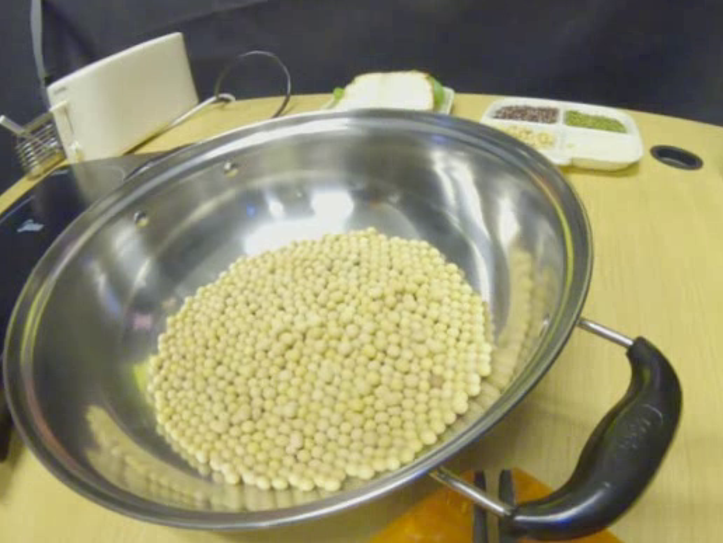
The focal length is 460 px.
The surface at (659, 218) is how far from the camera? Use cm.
I'd say 28.2 centimeters.
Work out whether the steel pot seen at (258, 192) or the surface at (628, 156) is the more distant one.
The more distant is the surface at (628, 156).
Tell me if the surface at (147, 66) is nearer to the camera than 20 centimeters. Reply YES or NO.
NO
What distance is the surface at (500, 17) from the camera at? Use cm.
I'd estimate 55.8 centimeters.
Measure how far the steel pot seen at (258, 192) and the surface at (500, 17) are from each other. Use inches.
I get 20.9 inches.
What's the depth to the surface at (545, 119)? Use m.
0.426 meters.
